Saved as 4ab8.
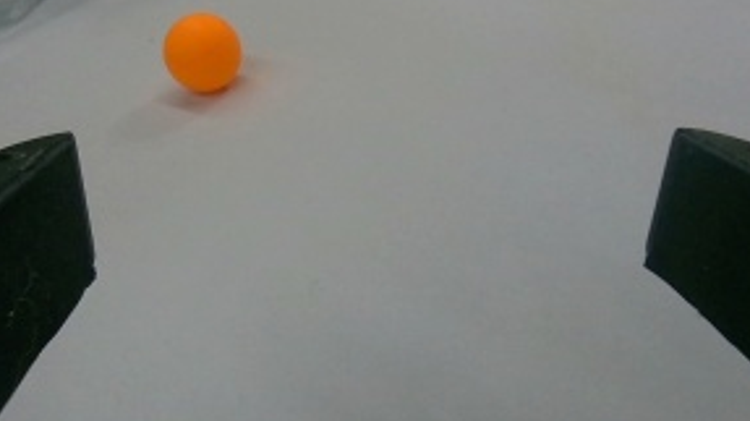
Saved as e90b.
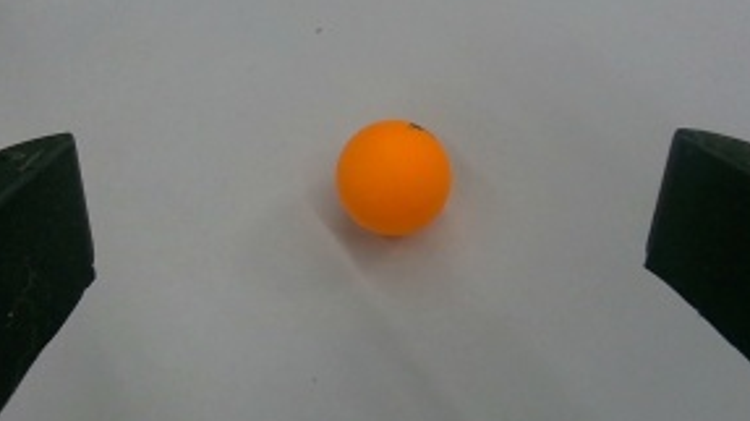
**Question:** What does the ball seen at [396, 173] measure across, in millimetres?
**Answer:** 40 millimetres

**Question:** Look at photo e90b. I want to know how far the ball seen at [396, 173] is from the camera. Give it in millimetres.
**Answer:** 186 millimetres

